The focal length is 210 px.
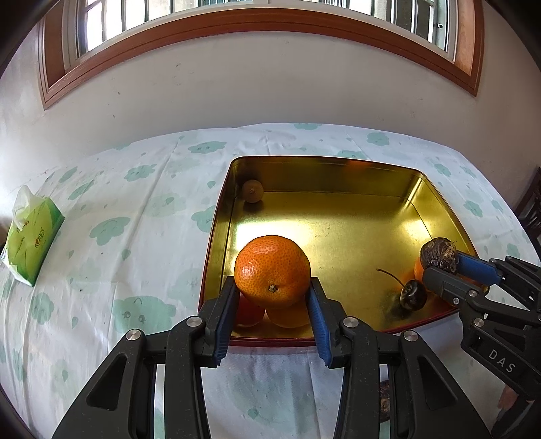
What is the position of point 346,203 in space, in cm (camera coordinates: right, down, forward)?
(8.8, -3.0, 23.3)

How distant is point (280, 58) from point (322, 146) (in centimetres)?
27.4

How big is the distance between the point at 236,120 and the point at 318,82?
0.238m

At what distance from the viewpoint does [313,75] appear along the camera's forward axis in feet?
1.341

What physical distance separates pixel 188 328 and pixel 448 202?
0.381 m

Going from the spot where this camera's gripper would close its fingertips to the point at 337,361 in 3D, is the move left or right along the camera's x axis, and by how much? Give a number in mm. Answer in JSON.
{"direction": "right", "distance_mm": 24}

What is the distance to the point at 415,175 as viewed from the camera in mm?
210

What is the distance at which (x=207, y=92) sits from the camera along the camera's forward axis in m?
0.420

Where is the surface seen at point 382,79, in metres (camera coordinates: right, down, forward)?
(0.304, -0.410, 0.402)

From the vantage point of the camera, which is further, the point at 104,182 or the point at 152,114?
the point at 152,114

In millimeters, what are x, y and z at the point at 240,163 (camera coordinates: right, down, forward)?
(-32, -68, 208)

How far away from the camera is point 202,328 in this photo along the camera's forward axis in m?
0.073

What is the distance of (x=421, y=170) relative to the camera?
0.308 m

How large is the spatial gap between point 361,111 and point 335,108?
8.2cm

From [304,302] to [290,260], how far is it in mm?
33

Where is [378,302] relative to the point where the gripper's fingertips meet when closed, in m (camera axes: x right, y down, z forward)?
(0.092, 0.029, 0.024)

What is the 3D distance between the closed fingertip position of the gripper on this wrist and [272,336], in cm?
4.5

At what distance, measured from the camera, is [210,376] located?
0.380 feet

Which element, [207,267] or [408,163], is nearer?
[207,267]

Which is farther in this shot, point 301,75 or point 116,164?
point 301,75

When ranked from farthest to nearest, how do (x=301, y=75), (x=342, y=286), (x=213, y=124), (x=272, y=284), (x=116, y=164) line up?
(x=213, y=124), (x=301, y=75), (x=116, y=164), (x=342, y=286), (x=272, y=284)

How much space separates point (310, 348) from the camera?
0.132 meters

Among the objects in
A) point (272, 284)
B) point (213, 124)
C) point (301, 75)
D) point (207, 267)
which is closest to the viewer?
point (272, 284)

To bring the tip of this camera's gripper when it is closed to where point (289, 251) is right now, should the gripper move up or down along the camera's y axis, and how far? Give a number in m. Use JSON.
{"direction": "up", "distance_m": 0.023}

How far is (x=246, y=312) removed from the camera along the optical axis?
0.408 feet

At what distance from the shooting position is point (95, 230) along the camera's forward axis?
0.665 feet

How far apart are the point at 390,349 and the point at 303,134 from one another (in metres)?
0.376
